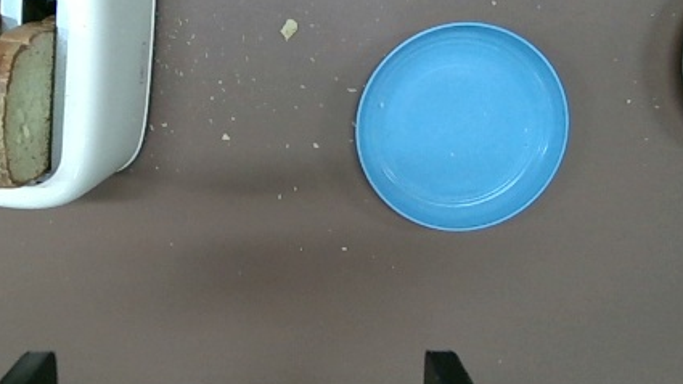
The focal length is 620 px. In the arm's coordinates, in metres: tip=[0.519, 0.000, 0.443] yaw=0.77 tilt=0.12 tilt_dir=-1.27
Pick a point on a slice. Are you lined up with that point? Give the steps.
Slice: at (16, 69)
Spot straight below the gripper: (296, 102)
Error right in the image: about -0.168 m
Error up in the image: about 0.055 m
Image right, in the arm's axes = (cos(yaw), sin(yaw)) = (cos(0.77), sin(0.77)) = (0.718, 0.696)
Image up, in the arm's axes = (-sin(yaw), cos(yaw)) = (-0.696, 0.718)
Move = error right * image right + error up * image up = -0.168 * (0.718, 0.696) + 0.055 * (-0.696, 0.718) = (-0.159, -0.077) m
New position = tip + move = (0.519, 0.000) + (-0.159, -0.077) = (0.360, -0.077) m
Distance to move = sqrt((-0.159)^2 + (-0.077)^2) = 0.177 m
Lined up (within 0.02 m)? 0.177 >= 0.02, so no
